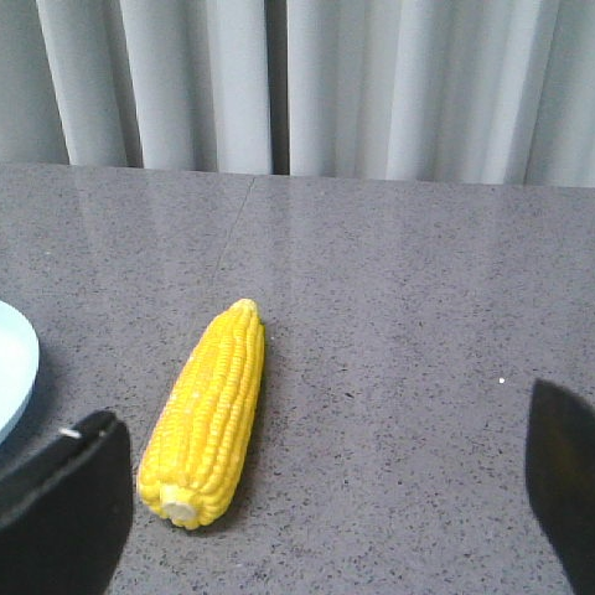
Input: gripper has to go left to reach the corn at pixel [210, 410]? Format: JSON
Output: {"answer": true}
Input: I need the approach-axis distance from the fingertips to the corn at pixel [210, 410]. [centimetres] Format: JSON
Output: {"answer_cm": 18.6}
